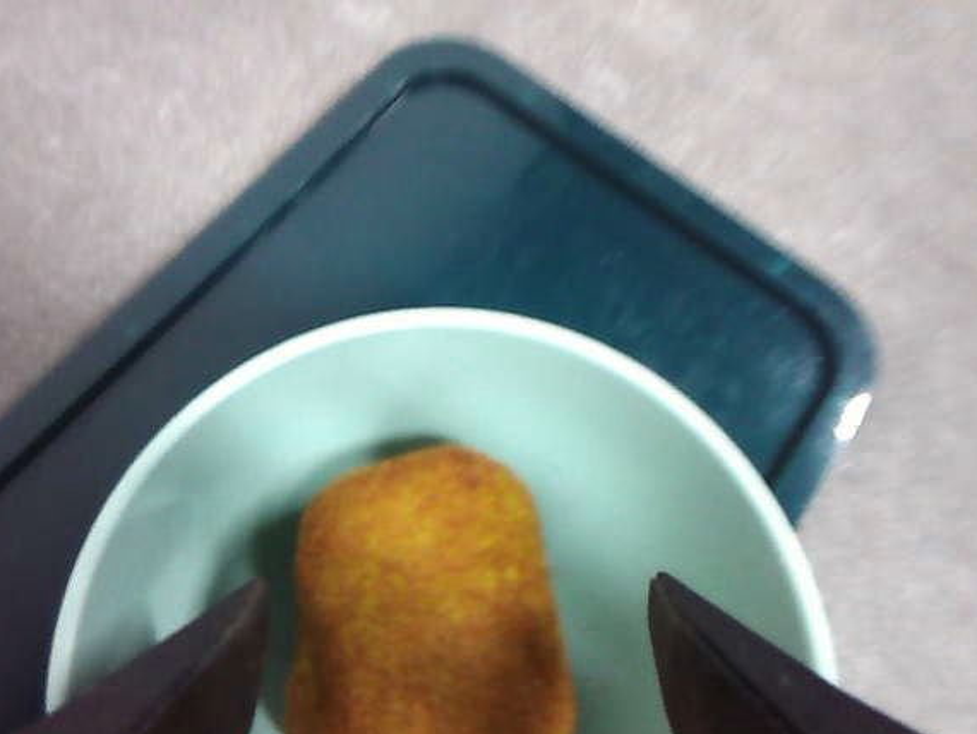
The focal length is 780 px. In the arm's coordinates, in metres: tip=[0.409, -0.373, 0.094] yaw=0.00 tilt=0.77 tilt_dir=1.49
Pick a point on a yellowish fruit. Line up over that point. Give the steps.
Yellowish fruit: at (429, 631)
Going straight down, the gripper lands at: (461, 615)
Offset right in the image ~ -0.005 m
Offset up in the image ~ -0.003 m
Image right, in the arm's axes = (cos(yaw), sin(yaw)) = (cos(0.00), sin(0.00)) = (1.000, 0.000)
Image up, in the arm's axes = (-sin(yaw), cos(yaw)) = (0.000, 1.000)
Move = offset right * image right + offset up * image up = -0.005 * (1.000, 0.000) + (-0.003) * (0.000, 1.000) = (-0.005, -0.003) m
New position = tip + move = (0.409, -0.373) + (-0.005, -0.003) = (0.404, -0.376) m
Length of the move = sqrt((-0.005)**2 + (-0.003)**2) = 0.006 m
Lined up to begin with (within 0.02 m)? 0.006 < 0.02, so yes
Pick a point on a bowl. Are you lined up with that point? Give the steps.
Bowl: at (674, 446)
Going straight down, the gripper lands at: (461, 615)
Offset right in the image ~ 0.041 m
Offset up in the image ~ 0.031 m
Image right, in the arm's axes = (cos(yaw), sin(yaw)) = (cos(0.00), sin(0.00)) = (1.000, 0.000)
Image up, in the arm's axes = (-sin(yaw), cos(yaw)) = (0.000, 1.000)
Move = offset right * image right + offset up * image up = 0.041 * (1.000, 0.000) + 0.031 * (0.000, 1.000) = (0.041, 0.031) m
New position = tip + move = (0.409, -0.373) + (0.041, 0.031) = (0.450, -0.342) m
Length of the move = sqrt(0.041**2 + 0.031**2) = 0.051 m
Lined up (within 0.02 m)? 0.051 >= 0.02, so no
